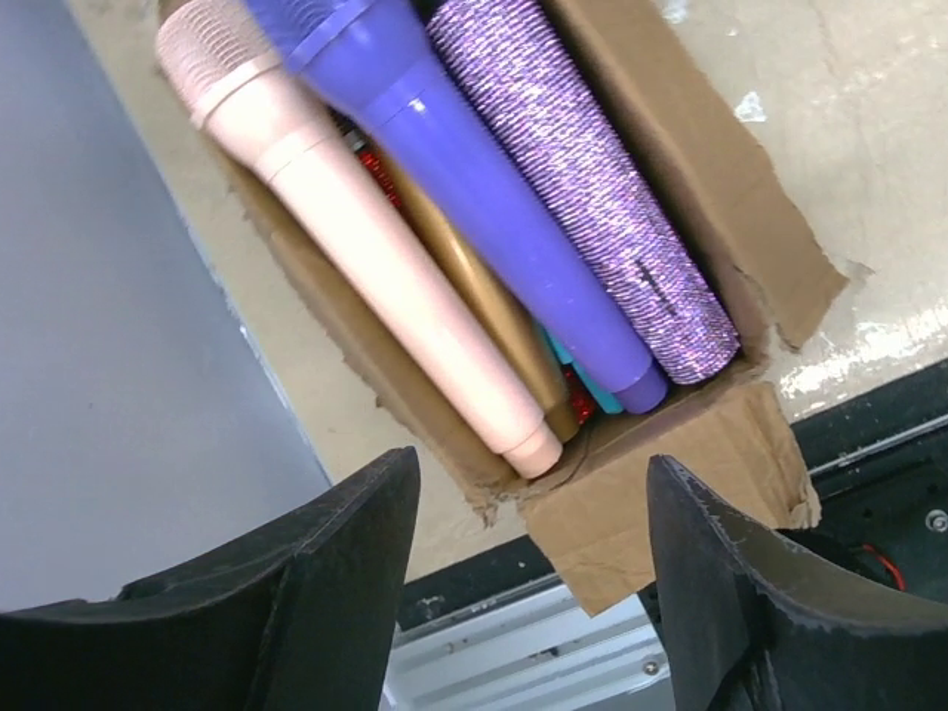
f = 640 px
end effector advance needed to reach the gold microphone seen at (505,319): 13.3 cm
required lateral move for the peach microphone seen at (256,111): left
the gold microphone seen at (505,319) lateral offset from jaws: left: 2.0 cm
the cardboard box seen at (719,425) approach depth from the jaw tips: 7.0 cm
